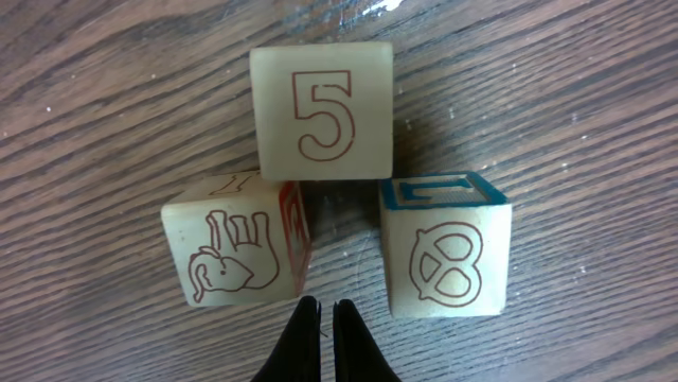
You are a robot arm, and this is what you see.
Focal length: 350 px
To carry something from the elephant @ (238, 249) over to the pretzel @ (445, 255), which direction in the camera image does the arm travel, left or right? -> right
Which way does the pretzel @ (445, 255) slide in the picture if it's pulled away from the elephant @ (238, 249), left or right? -> right
